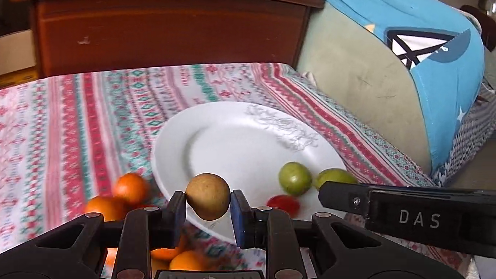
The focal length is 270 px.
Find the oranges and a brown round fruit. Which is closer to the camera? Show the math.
Oranges: at (130, 188), depth ≈ 20.1 cm
Brown round fruit: at (208, 196), depth ≈ 15.0 cm
Depths: 15.0 < 20.1
Closer to the camera: brown round fruit
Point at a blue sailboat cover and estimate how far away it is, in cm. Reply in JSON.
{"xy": [427, 56], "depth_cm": 26.5}
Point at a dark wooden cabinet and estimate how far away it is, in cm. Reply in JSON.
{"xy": [170, 27], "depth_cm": 35.7}
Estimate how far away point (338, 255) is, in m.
0.064
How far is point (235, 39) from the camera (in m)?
0.412
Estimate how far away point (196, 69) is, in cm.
40.2
